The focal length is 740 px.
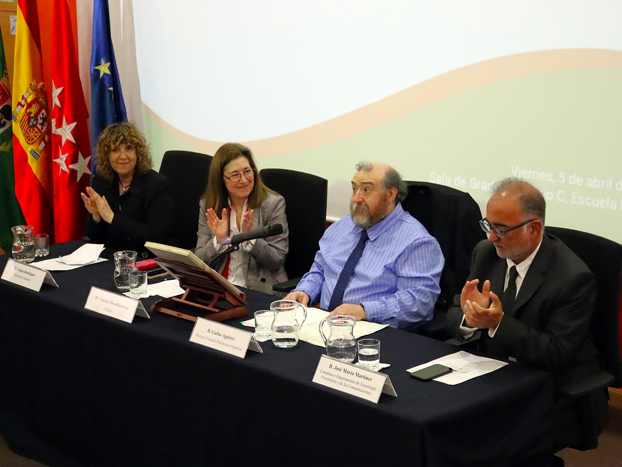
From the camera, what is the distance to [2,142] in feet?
16.6

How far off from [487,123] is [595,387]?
4.81 ft

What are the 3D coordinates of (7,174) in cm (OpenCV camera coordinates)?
(-212, -41, 512)

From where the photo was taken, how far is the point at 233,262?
11.1 ft

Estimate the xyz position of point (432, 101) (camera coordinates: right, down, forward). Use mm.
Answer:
(567, -614, 3439)

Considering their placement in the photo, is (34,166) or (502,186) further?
(34,166)

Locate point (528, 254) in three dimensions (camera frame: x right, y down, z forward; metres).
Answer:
(0.68, 0.07, 2.29)

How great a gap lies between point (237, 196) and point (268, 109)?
3.28ft

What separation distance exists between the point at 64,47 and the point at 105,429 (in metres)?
2.96

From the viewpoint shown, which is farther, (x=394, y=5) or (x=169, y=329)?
(x=394, y=5)

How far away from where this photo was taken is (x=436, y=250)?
2.83 meters

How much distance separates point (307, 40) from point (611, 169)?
1.76m

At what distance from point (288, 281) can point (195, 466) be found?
3.36 ft

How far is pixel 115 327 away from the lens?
2547mm

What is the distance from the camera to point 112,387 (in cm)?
261

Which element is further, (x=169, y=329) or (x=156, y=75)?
(x=156, y=75)

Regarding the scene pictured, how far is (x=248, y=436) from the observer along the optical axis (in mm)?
2188

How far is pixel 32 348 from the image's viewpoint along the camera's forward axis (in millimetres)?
2896

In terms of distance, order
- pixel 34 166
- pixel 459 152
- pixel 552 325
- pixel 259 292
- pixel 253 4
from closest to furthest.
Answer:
pixel 552 325 → pixel 259 292 → pixel 459 152 → pixel 253 4 → pixel 34 166

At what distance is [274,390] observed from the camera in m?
2.08

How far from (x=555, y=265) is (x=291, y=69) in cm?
222

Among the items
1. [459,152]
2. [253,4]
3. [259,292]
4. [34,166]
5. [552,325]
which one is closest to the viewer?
[552,325]

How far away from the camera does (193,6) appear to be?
4.51 meters
